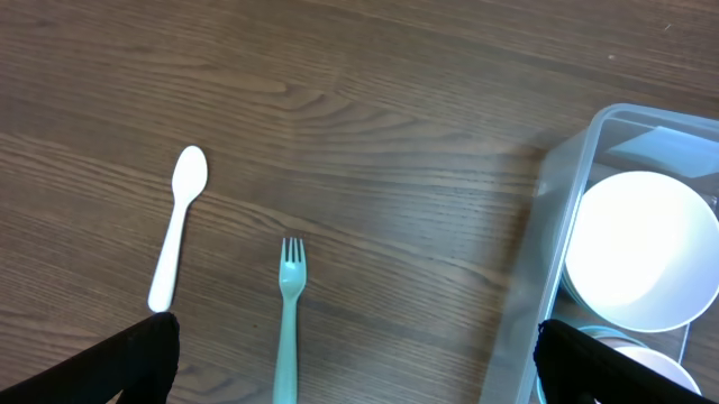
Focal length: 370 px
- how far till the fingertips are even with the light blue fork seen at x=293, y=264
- Something like 8.2 in.
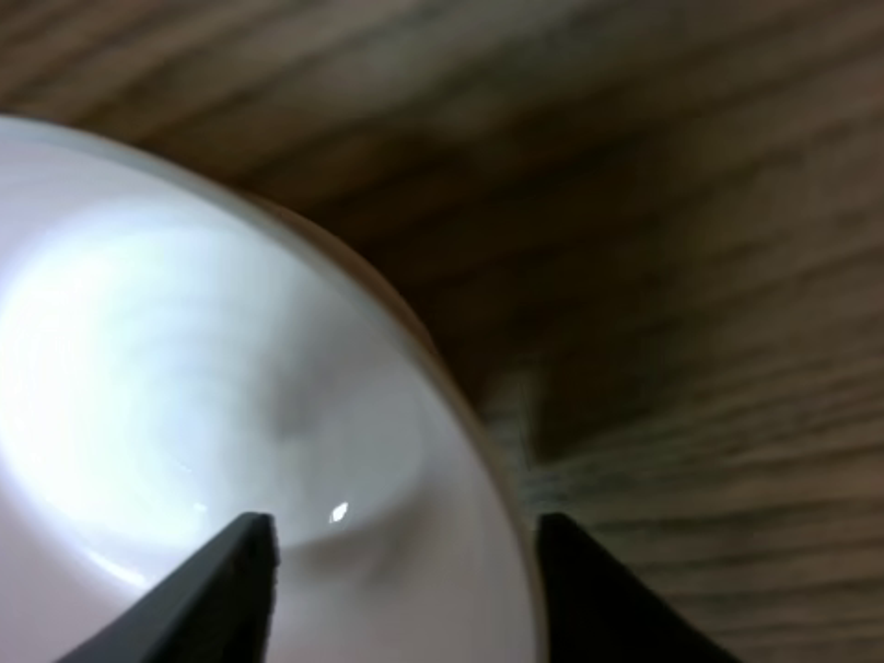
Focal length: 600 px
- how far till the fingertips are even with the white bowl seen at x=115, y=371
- Something like 1.5 in.
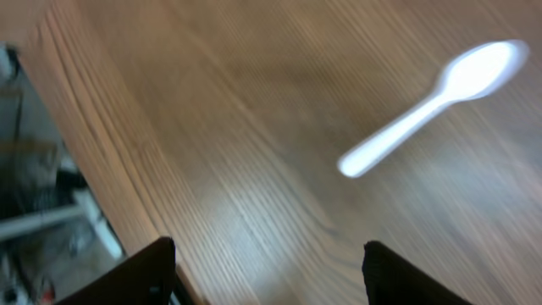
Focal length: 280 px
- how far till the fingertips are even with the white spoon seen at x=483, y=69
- Something like 6.1 in.
